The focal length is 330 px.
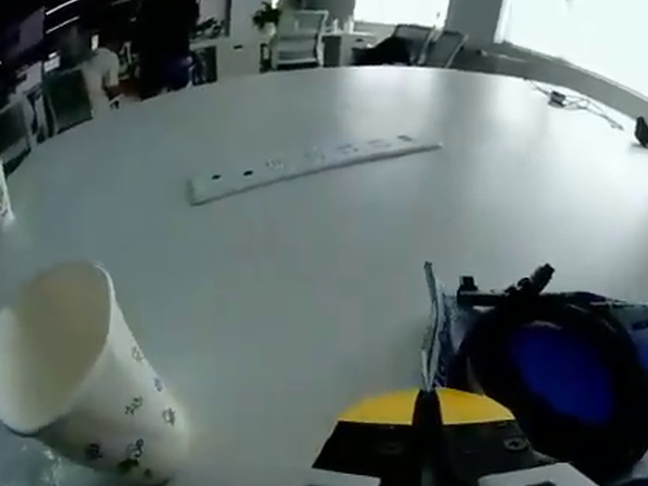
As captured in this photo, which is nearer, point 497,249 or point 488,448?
point 488,448

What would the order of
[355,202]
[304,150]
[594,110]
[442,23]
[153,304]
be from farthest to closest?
[442,23]
[594,110]
[304,150]
[355,202]
[153,304]

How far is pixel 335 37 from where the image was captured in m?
2.71

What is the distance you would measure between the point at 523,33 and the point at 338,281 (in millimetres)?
2707

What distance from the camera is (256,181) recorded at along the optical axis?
301mm

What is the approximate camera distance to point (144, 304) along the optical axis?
7.44 inches

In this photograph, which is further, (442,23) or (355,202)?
(442,23)

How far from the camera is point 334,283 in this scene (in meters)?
0.20

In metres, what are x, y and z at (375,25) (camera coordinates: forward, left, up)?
(3.171, -0.421, 2.517)

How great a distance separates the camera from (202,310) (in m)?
0.18

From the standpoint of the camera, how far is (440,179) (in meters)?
0.30

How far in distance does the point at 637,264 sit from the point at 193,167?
0.46 meters

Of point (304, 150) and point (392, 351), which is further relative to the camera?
point (304, 150)

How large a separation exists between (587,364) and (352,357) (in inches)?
4.74

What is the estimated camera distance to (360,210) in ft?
0.85

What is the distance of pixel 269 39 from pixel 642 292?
3.12 metres

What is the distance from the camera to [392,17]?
299.8 cm

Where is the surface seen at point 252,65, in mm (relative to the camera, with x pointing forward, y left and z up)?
(2570, 732, 1536)

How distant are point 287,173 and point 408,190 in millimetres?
117

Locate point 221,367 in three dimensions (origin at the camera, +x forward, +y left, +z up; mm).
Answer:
(156, 56, -62)

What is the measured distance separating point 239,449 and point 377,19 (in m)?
4.15

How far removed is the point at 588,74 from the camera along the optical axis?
142.3cm

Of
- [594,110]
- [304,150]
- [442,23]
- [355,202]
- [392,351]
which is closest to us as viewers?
[392,351]
